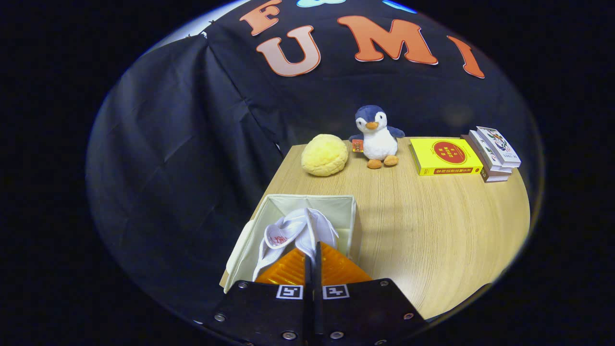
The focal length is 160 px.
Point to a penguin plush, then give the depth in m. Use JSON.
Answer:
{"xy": [378, 137], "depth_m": 0.459}

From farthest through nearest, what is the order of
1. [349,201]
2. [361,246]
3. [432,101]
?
1. [432,101]
2. [361,246]
3. [349,201]

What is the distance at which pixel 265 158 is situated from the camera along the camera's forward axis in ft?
3.260

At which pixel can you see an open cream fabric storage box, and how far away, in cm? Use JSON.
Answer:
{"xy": [331, 208], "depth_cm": 30.0}

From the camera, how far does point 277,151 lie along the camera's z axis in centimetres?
104.0

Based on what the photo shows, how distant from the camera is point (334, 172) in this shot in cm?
53.5

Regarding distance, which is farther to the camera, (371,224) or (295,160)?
(295,160)

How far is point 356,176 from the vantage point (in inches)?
20.51

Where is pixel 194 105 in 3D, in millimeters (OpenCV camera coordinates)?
(-633, -453, 571)

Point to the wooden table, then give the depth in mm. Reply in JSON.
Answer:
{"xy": [432, 231], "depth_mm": 291}

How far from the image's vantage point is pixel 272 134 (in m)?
0.946

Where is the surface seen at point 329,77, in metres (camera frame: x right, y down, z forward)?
(0.074, -0.526, 0.564)

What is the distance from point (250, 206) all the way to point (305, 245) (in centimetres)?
98.8

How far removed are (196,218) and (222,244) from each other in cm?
25.9

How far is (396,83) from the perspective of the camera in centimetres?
47.3

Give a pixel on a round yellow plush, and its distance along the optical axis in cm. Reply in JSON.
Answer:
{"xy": [325, 154], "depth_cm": 49.3}

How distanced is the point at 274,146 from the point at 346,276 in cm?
102.0

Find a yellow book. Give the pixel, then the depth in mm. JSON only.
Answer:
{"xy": [445, 155], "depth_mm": 395}

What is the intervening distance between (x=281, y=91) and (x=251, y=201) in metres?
0.819

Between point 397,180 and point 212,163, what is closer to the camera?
point 397,180

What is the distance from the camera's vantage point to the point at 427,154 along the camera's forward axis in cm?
43.0

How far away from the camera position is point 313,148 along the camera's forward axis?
1.678 feet

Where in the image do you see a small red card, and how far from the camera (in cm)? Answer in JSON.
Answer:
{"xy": [357, 145], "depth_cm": 52.6}
